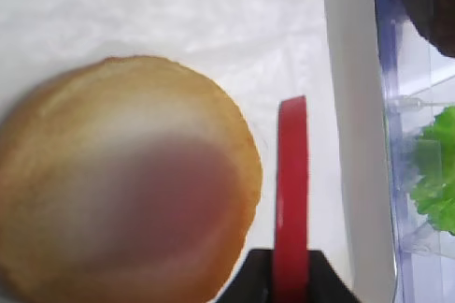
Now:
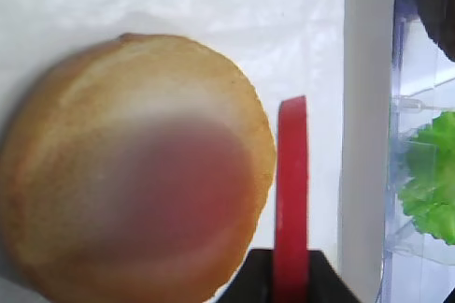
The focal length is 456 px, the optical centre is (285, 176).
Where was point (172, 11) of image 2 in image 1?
[145, 37]
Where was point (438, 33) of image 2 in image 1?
[428, 30]
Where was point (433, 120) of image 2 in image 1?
[436, 116]
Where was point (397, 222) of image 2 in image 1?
[413, 222]
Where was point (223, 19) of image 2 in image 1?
[199, 39]
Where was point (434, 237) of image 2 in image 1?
[452, 233]
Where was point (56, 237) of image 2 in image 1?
[41, 257]
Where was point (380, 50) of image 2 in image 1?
[366, 53]
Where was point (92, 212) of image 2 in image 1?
[73, 232]
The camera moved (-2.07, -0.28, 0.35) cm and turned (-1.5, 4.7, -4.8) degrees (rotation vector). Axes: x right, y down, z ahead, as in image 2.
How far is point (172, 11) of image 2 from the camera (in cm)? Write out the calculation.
Same point in image 1: (145, 37)
Lens distortion: small
Corrected for the turn = (145, 37) rotated by (1.5, -4.7, 4.8) degrees = (115, 6)
Parallax in x = 115 − 172 = -57 px
Pixels from centre = 115 − 285 = -170 px
Depth = (focal length × move right − pixels from centre × move ahead) / parallax = (456 × (-2.07) − (-170) × 0.35) / (-57) = (-943.92 − (-59.5)) / (-57) = -884.42 / (-57) = 15.5 cm
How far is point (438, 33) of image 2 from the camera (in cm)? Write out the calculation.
Same point in image 1: (428, 30)
Lens distortion: small
Corrected for the turn = (428, 30) rotated by (1.5, -4.7, 4.8) degrees = (401, 31)
Parallax in x = 401 − 438 = -37 px
Pixels from centre = 401 − 285 = 116 px
Depth = (focal length × move right − pixels from centre × move ahead) / parallax = (456 × (-2.07) − 116 × 0.35) / (-37) = (-943.92 − 40.6) / (-37) = -984.52 / (-37) = 26.6 cm
